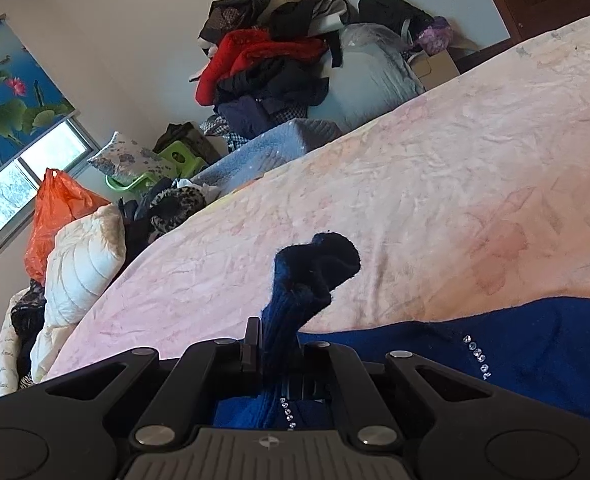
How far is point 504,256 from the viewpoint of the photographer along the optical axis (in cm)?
25.8

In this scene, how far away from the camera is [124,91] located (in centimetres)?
271.6

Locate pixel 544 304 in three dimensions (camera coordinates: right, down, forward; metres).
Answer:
(0.158, 0.041, 0.199)

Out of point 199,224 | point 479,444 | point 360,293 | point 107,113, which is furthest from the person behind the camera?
point 107,113

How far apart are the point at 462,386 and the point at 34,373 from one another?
1028mm

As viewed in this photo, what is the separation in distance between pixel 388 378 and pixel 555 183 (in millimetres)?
282

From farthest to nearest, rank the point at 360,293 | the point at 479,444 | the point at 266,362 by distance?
the point at 360,293 → the point at 266,362 → the point at 479,444

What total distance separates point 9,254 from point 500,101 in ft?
7.990

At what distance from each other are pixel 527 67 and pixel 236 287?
1.648ft

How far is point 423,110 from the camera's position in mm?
520

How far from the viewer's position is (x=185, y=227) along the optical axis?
2.644 ft

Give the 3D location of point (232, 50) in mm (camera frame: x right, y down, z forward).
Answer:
(-276, -872, 1572)

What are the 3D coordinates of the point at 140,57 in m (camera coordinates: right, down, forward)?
(-1.159, -1.390, 2.465)

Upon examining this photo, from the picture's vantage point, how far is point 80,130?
2379mm

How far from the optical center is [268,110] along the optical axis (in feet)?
5.412

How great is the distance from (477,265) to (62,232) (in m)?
1.088

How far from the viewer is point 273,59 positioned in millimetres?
1590

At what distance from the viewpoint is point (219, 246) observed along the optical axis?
0.610 metres

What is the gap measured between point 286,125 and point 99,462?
0.932 meters

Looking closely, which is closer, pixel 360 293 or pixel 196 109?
pixel 360 293

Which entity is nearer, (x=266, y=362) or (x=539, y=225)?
(x=266, y=362)

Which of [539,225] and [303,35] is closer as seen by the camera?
[539,225]

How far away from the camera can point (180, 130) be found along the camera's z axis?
269.2cm
